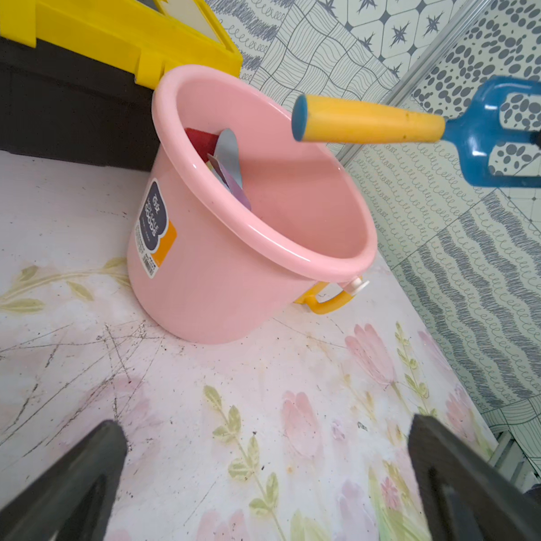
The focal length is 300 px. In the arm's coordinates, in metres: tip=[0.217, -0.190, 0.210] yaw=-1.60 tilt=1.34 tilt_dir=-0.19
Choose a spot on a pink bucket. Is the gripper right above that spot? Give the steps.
Pink bucket: pixel (223, 263)
Going straight down, the gripper lands at: (114, 531)
Gap right in the image: about -0.001 m
Gap up in the image: about 0.123 m
Image right, in the arm's axes = (cos(yaw), sin(yaw)) = (cos(-1.60), sin(-1.60)) = (-0.029, -1.000)
Image up, in the arm's axes = (-sin(yaw), cos(yaw)) = (1.000, -0.029)
Move = gap right * image right + gap up * image up = -0.001 * (-0.029, -1.000) + 0.123 * (1.000, -0.029) = (0.123, -0.003) m
New position = tip + move = (0.217, -0.190) + (0.123, -0.003) = (0.340, -0.193) m
Distance to move = sqrt(0.123^2 + (-0.003)^2) = 0.123 m
Lined up (within 0.02 m)? 0.123 >= 0.02, so no
